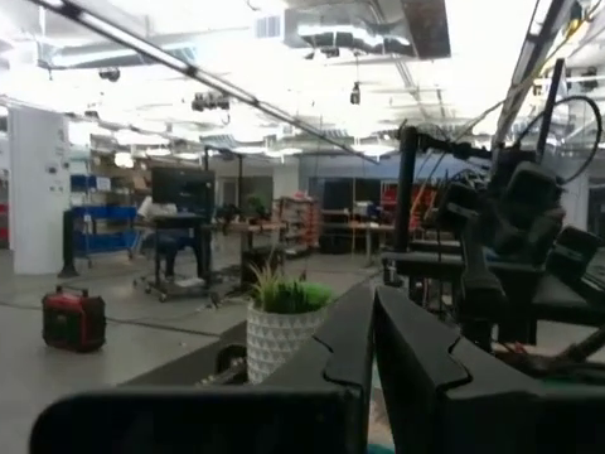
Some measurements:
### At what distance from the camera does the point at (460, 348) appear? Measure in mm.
68 millimetres.

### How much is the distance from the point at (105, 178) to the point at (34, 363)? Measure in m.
3.900 metres.

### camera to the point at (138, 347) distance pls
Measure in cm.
363.5 centimetres.

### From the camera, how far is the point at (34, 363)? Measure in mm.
3340 millimetres.

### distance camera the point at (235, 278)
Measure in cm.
579.7 centimetres.

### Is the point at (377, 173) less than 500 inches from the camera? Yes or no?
Yes.

